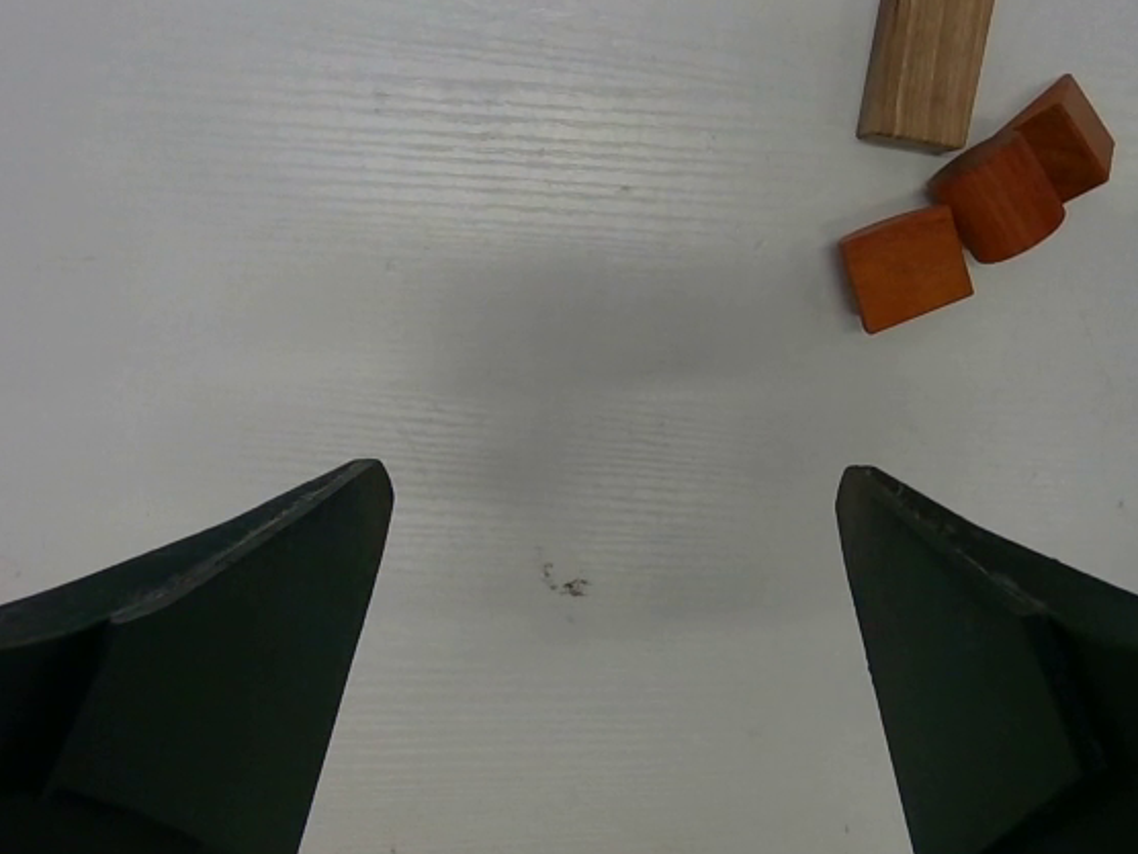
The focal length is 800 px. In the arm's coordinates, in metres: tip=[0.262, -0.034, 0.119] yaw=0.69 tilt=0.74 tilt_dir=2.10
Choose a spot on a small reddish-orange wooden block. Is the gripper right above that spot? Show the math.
Small reddish-orange wooden block: pixel (907, 273)
Where the gripper would land: (577, 392)
Error right in the image ≈ 0.098 m
Error up in the image ≈ 0.038 m
Image right, in the arm's axes = (cos(yaw), sin(yaw)) = (cos(0.69), sin(0.69)) = (0.771, 0.637)
Image up, in the arm's axes = (-sin(yaw), cos(yaw)) = (-0.637, 0.771)
Move = error right × image right + error up × image up = 0.098 × (0.771, 0.637) + 0.038 × (-0.637, 0.771) = (0.051, 0.092) m
Goal = tip + move = (0.262, -0.034) + (0.051, 0.092) = (0.313, 0.058) m
Distance to move = √(0.051² + 0.092²) = 0.105 m
Lined up (within 0.02 m)? 0.105 ≥ 0.02, so no
